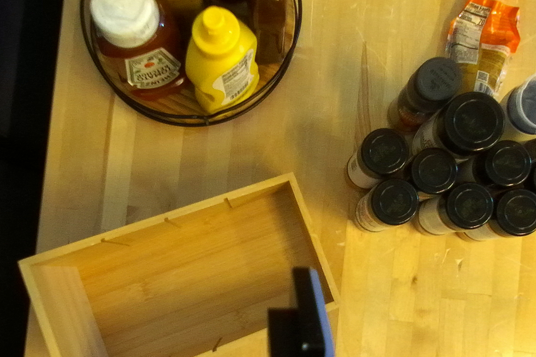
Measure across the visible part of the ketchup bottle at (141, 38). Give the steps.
Physical span ≈ 7.2 cm
Endpoints: (98, 47), (178, 31)
Span in the image = √((178 - 98)² + (47 - 31)²) = 82 px
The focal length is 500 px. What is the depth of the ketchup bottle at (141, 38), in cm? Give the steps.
Distance = focal length × physical span / span in the image = 500 × 7.2 / 82 = 43.9 cm
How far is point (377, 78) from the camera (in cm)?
58.1
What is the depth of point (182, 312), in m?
0.571
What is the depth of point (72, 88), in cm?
59.3
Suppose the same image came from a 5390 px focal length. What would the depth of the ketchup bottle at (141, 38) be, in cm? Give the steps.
Distance = focal length × physical span / span in the image = 5390 × 7.2 / 82 = 473.3 cm
